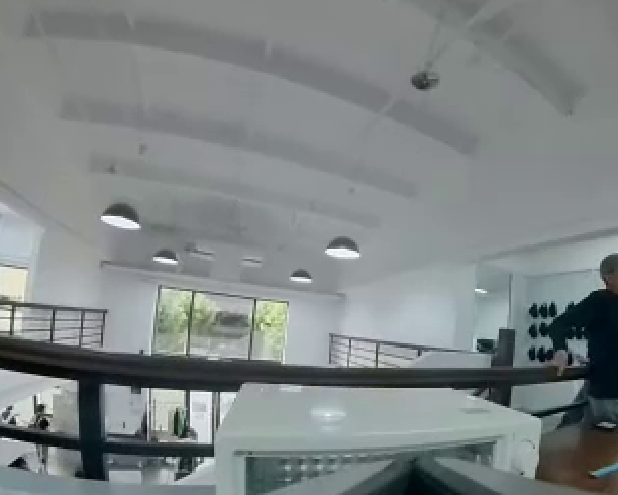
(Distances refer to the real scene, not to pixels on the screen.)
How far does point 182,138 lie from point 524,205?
429.0 cm

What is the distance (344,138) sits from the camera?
390.9cm

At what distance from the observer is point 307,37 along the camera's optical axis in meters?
2.715

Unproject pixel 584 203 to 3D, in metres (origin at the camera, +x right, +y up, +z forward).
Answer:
(2.365, 0.517, 2.002)

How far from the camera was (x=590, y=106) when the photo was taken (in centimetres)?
202.9

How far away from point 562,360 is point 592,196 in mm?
1825

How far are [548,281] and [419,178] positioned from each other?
2560mm

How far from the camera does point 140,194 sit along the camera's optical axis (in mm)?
5441

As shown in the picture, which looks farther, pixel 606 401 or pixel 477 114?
pixel 477 114

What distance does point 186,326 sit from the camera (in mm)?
6045

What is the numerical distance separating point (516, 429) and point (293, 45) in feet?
11.100

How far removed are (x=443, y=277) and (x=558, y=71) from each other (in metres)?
2.856

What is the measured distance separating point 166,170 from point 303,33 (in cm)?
308.1

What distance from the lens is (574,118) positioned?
7.191ft

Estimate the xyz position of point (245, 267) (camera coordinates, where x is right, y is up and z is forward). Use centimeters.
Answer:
(-127.5, -38.6, 630.2)

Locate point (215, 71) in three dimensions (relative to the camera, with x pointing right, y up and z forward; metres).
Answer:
(-1.066, 1.871, 3.248)

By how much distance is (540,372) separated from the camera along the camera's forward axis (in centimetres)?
98.7

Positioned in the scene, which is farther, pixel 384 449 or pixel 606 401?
pixel 606 401

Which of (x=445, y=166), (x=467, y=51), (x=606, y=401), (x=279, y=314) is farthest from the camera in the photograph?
(x=279, y=314)

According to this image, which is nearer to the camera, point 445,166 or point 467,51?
point 467,51

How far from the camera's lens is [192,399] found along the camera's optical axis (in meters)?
5.158

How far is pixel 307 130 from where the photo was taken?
3.898m

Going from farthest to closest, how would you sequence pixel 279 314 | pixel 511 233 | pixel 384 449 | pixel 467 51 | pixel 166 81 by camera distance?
pixel 279 314 → pixel 166 81 → pixel 511 233 → pixel 467 51 → pixel 384 449
